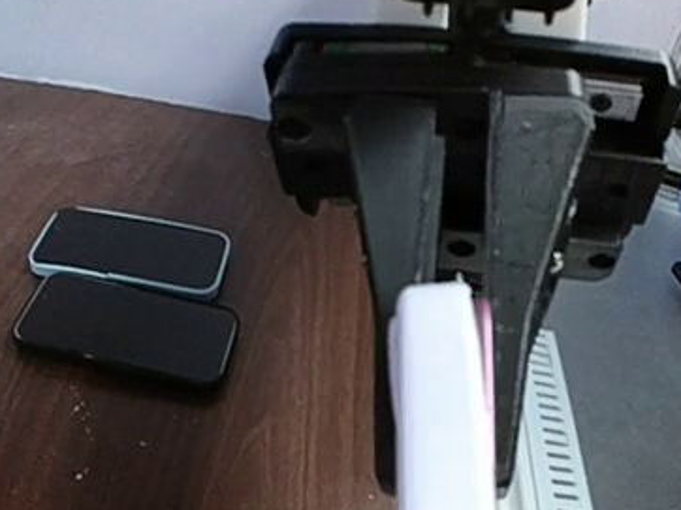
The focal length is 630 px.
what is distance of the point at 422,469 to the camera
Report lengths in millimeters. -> 74 millimeters or so.
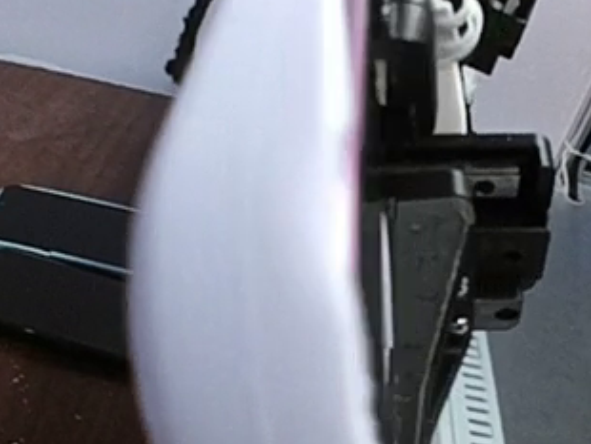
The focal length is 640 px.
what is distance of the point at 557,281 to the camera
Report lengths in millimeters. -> 597 millimeters or so.
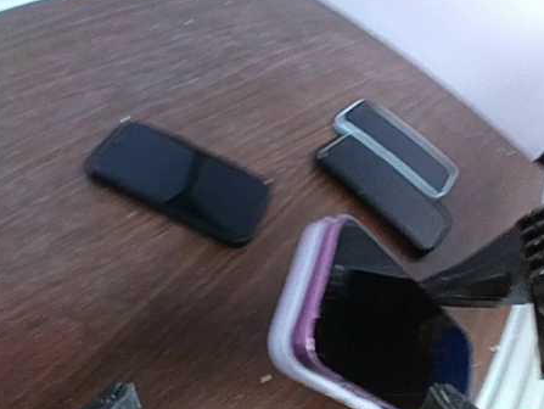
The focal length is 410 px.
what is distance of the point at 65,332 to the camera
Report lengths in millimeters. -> 240 millimeters or so.
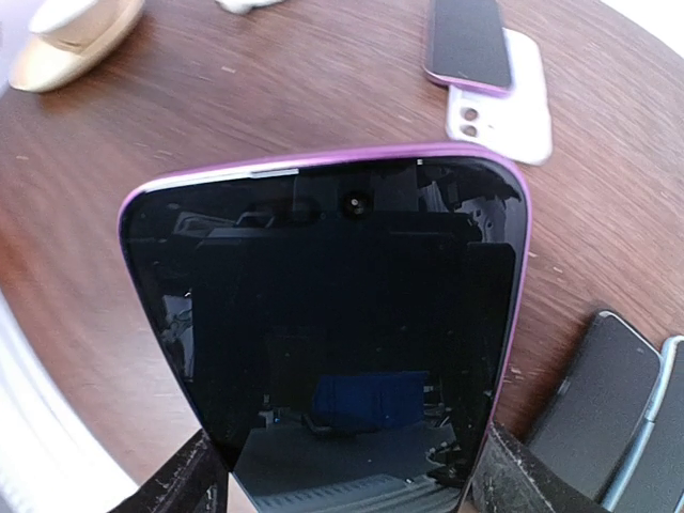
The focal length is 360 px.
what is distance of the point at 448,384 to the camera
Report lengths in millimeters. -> 73 millimeters or so.
